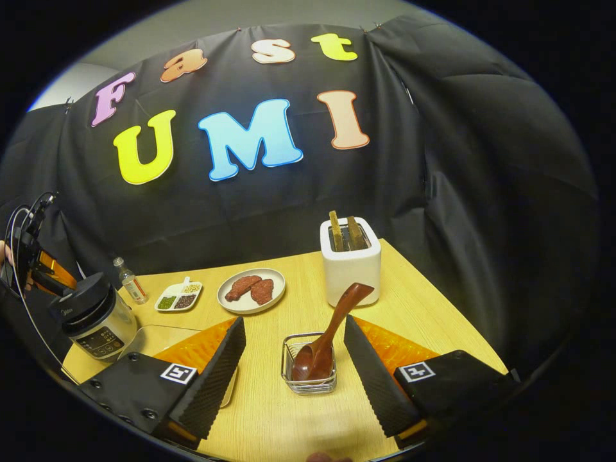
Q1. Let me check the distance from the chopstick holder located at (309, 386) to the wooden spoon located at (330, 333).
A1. 0.101 meters

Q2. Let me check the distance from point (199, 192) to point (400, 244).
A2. 0.872 meters

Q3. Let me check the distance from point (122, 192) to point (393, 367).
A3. 0.980 meters

